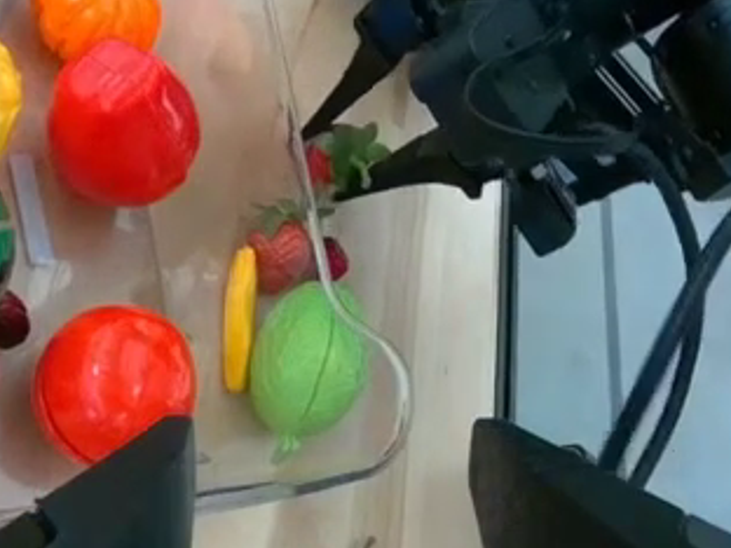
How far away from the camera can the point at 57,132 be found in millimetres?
254

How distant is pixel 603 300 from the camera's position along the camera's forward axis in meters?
2.734

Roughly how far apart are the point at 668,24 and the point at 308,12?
203mm

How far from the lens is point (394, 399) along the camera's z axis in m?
0.386

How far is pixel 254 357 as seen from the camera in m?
0.306

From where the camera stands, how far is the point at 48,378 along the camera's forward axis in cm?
22.4

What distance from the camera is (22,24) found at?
11.62 inches

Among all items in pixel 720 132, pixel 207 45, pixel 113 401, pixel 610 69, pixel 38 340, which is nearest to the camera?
pixel 113 401

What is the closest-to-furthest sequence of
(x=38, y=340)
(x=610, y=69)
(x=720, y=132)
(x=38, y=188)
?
(x=38, y=340), (x=38, y=188), (x=720, y=132), (x=610, y=69)

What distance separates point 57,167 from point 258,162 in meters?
0.123

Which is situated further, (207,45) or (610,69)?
(610,69)

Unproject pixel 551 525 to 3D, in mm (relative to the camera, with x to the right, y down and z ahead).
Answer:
(20, 27, 83)

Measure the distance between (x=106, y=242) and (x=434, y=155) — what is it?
6.28 inches

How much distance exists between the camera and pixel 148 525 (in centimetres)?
7.3

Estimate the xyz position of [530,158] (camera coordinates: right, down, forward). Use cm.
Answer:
(6.1, -4.4, 30.2)

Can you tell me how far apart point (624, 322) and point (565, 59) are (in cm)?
261.6

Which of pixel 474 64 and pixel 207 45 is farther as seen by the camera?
pixel 207 45

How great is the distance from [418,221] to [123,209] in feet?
0.654

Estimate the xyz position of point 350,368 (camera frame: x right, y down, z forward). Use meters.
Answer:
(-0.007, 0.038, 0.304)

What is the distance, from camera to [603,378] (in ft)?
8.346

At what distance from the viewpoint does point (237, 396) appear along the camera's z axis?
12.31 inches

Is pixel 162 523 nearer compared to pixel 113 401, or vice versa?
pixel 162 523

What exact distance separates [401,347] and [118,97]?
8.25 inches
